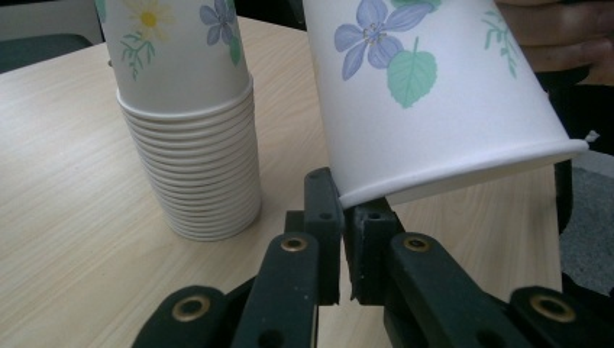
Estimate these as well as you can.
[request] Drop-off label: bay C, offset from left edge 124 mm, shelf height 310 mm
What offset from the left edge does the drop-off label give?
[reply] The label gives an offset of 124 mm from the left edge.
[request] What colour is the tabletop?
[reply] Light beige
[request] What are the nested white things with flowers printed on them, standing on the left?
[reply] They are a stack of disposable cups.
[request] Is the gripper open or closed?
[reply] Closed, or nearly so
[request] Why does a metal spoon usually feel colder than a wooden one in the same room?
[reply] Metal conducts heat away from your hand faster than wood does.
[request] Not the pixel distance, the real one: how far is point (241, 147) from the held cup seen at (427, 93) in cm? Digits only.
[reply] 12.7
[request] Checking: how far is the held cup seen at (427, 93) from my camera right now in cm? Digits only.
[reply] 8.0
